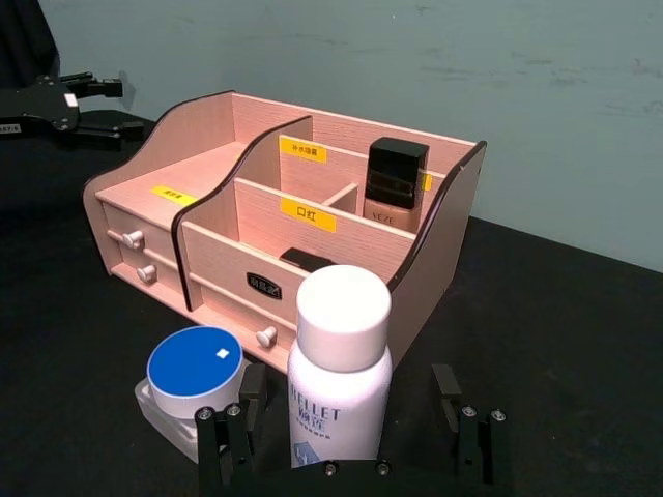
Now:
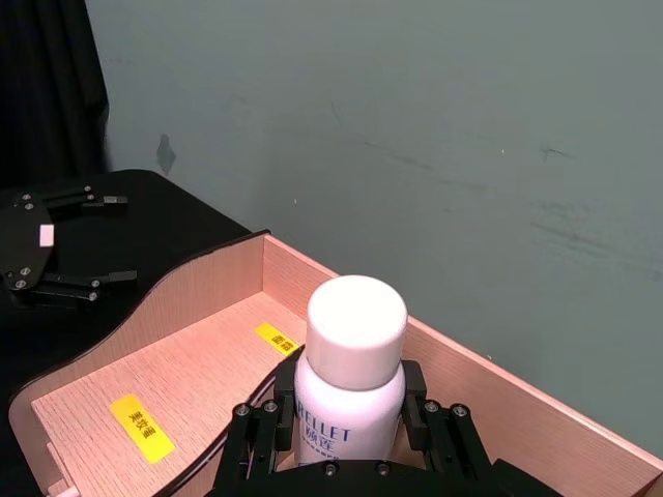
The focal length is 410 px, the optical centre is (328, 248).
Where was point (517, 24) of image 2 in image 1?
out of view
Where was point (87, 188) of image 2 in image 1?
[88, 74]
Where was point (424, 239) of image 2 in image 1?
[351, 103]
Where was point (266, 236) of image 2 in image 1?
[233, 94]
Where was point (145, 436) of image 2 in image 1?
[177, 197]
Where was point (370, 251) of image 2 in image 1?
hidden
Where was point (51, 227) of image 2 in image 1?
[72, 95]
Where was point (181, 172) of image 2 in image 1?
[143, 104]
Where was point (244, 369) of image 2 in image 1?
hidden
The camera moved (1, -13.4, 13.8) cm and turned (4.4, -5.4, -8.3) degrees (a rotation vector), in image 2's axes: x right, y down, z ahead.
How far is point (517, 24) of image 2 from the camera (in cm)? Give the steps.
Same point in image 1: out of view, so can't triangulate
Depth by eye ≈ 29.9 cm
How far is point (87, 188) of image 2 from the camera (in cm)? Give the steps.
Same point in image 1: (88, 74)
Lens distortion: small
Without the rotation = (88, 74) rotated by (-4.4, 5.4, 8.3) degrees = (166, 89)
Disparity in y = 89 - 188 = -99 px
Pixels from centre = 89 - 248 = -159 px
Depth = (focal length * move down - pixels from centre * move ahead) / disparity = (410 * (-13.4) - (-159) * 13.8) / (-99) = (-5494 - (-2194.2)) / (-99) = -3299.8 / (-99) = 33.3 cm
